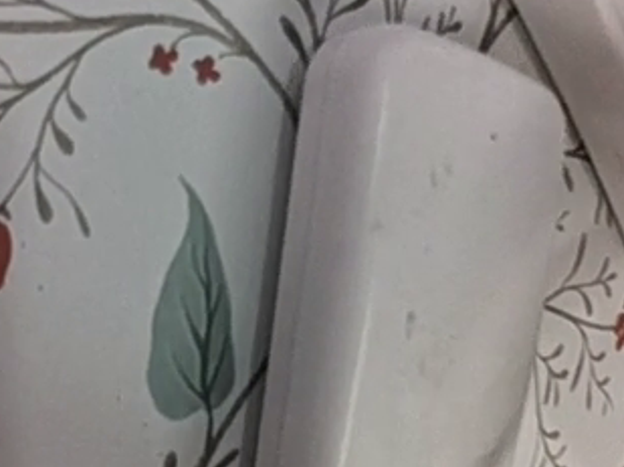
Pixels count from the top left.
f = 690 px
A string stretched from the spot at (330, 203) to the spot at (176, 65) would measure 2.6 centimetres.
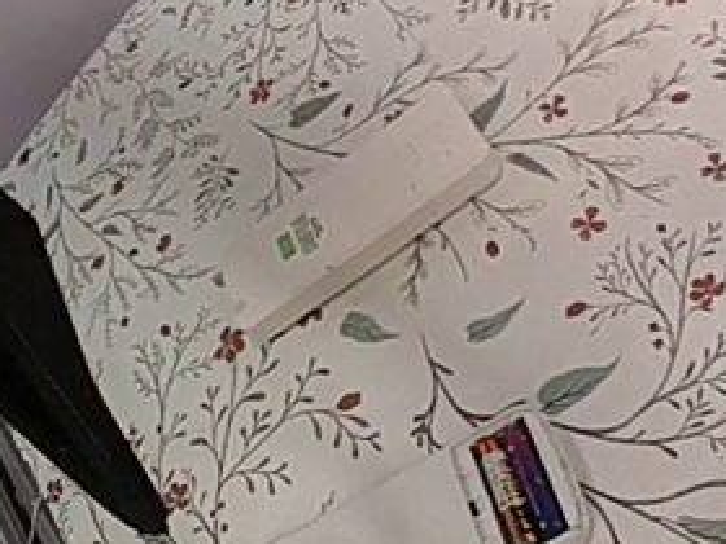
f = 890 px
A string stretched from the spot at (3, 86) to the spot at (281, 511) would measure 48.7 centimetres.
